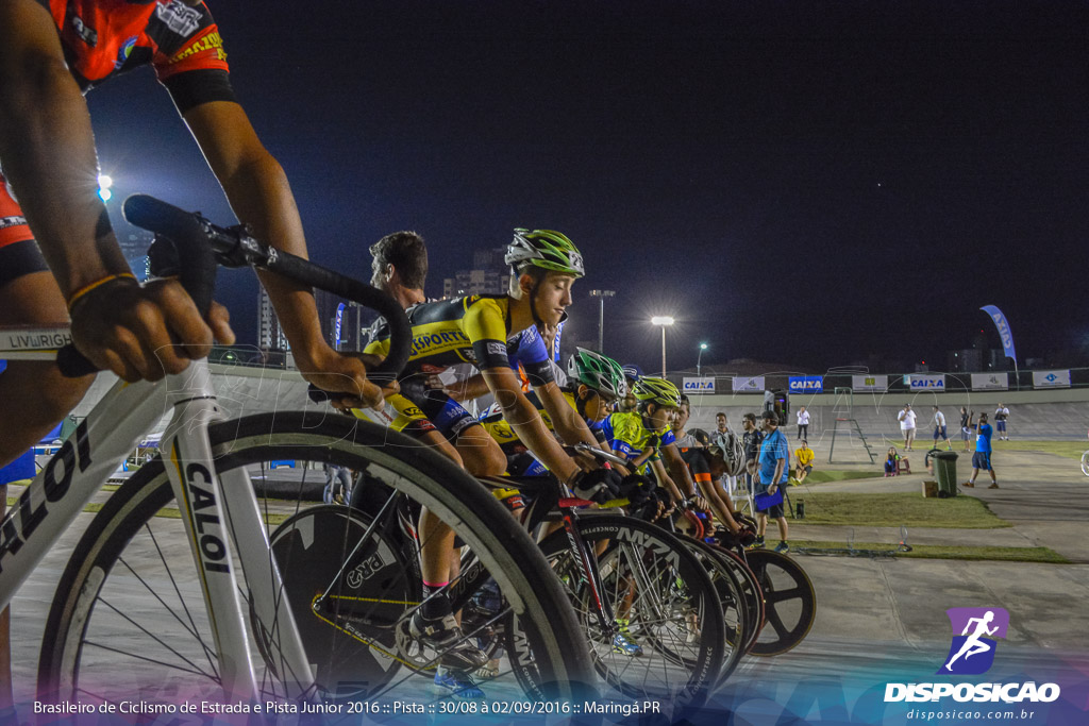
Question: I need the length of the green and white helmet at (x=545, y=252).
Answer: Roughly 0.22m at its longest.

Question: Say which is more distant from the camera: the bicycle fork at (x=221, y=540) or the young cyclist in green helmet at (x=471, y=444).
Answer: The young cyclist in green helmet, by depth.

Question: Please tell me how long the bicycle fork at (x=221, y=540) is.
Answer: Roughly 0.39m.

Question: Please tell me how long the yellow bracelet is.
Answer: I'd guess 0.07m.

